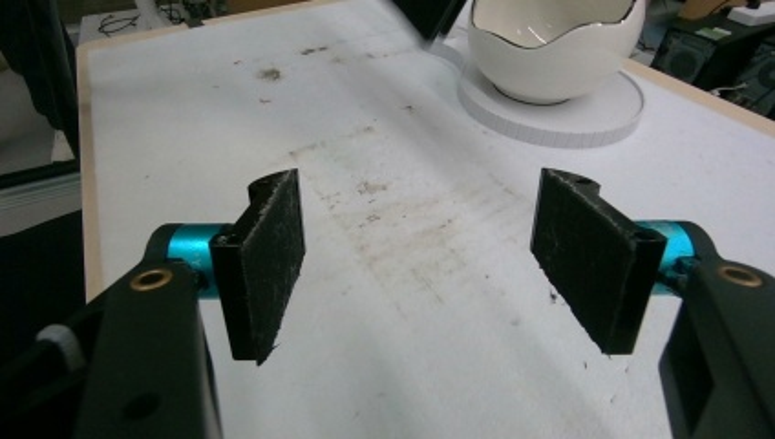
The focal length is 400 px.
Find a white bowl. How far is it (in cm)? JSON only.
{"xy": [551, 46], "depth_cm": 28.4}
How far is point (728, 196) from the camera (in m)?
0.283
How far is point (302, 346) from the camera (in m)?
0.203
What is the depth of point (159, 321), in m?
0.063
